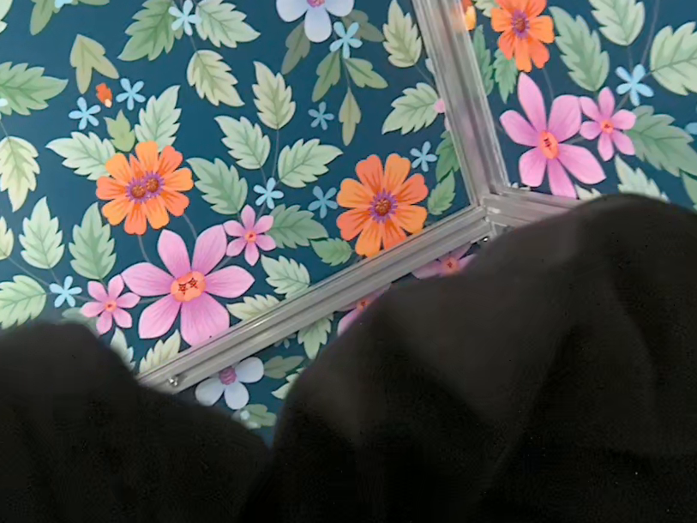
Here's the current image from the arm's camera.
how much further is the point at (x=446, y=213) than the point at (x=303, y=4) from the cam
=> around 4.7 inches
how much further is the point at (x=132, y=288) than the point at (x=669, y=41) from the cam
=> around 6.5 inches
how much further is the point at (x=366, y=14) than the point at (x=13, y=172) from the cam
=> around 4.2 inches
